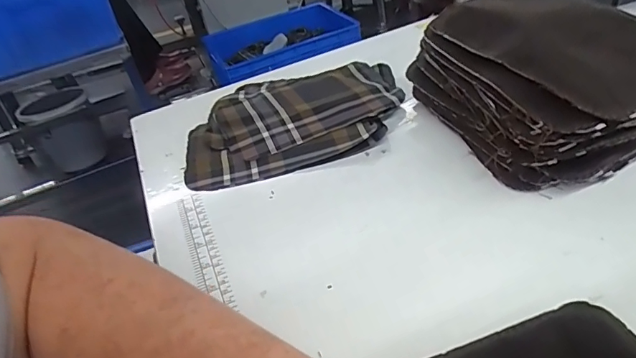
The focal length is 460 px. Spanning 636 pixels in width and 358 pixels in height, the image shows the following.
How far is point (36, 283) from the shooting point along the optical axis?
25.7cm

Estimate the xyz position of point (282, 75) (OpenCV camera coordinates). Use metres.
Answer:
(-0.045, -0.131, 0.591)

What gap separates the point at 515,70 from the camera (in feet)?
1.173

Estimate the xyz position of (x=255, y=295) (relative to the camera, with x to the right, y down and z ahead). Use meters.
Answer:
(-0.045, 0.084, 0.335)

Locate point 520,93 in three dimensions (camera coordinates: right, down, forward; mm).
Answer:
(152, -64, 349)

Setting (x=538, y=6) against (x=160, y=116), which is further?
(x=160, y=116)

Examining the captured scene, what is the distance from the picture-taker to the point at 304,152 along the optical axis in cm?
45.6

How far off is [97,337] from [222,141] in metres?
0.271

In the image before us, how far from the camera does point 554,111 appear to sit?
33.0 centimetres

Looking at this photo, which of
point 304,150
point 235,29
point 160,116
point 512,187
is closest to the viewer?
point 512,187

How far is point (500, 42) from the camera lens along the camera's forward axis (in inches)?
15.19

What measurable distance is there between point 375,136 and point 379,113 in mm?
40

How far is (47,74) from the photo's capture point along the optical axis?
1158 mm

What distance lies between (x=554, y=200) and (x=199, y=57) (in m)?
2.140

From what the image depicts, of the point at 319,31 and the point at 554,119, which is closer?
the point at 554,119

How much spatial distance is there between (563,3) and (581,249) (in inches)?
8.16

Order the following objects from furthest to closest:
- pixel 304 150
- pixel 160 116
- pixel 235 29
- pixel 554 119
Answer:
pixel 235 29
pixel 160 116
pixel 304 150
pixel 554 119

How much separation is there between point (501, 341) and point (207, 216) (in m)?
0.255

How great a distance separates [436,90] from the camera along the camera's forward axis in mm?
457

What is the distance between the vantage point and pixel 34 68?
1096 mm

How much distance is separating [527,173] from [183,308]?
11.15 inches

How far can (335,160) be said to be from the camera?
44.2 cm

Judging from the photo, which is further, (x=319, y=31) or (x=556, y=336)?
(x=319, y=31)
